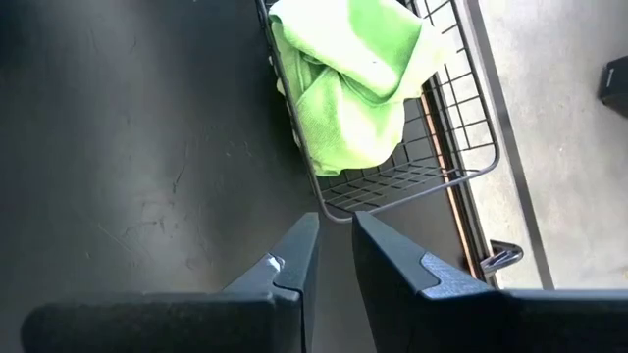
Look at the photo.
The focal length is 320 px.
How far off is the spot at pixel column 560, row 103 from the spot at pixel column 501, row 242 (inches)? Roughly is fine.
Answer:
69 inches.
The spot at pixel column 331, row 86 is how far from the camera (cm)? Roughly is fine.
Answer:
32 centimetres.
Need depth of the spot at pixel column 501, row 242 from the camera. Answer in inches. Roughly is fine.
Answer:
20 inches.
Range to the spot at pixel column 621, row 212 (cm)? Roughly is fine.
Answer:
183 centimetres.
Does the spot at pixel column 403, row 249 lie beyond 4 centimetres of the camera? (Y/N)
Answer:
Y.
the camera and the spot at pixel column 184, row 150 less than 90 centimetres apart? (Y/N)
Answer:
Y.
